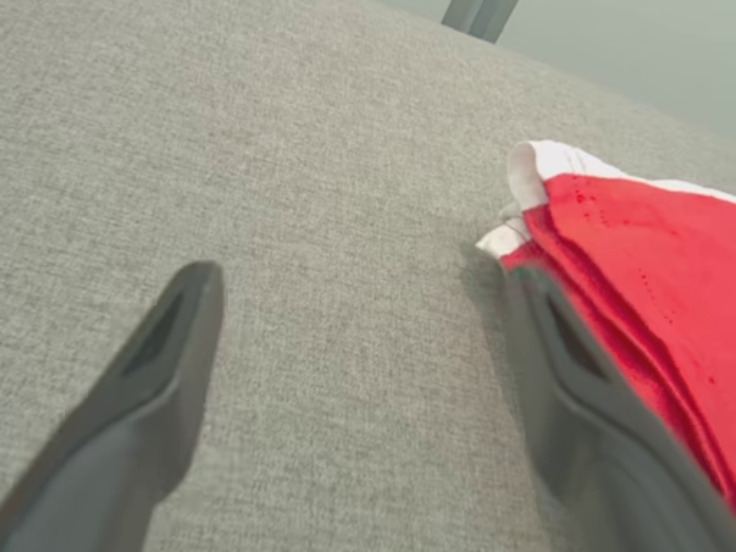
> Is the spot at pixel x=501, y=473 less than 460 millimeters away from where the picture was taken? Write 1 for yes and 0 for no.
1
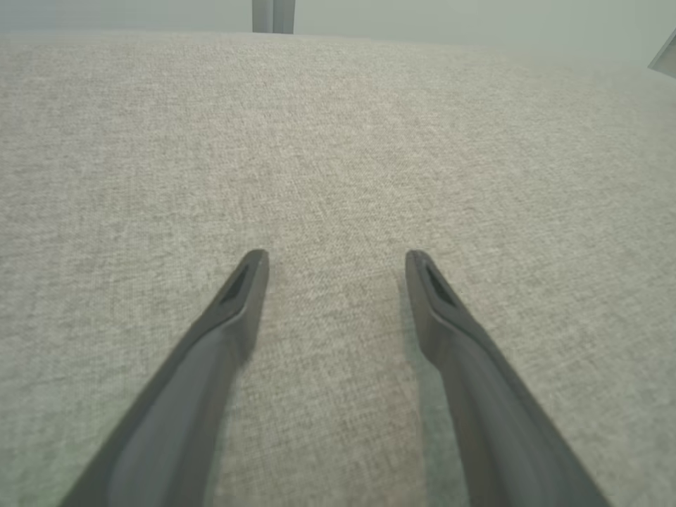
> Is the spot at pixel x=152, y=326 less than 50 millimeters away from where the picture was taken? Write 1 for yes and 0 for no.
0
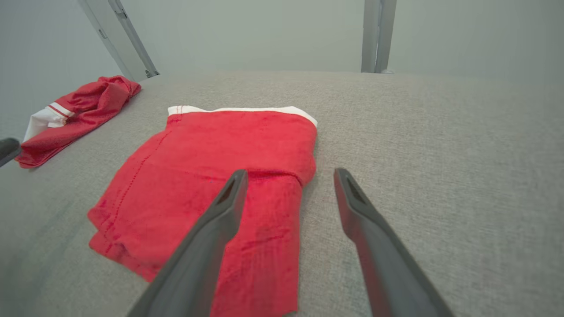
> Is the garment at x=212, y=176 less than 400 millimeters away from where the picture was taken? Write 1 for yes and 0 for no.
1
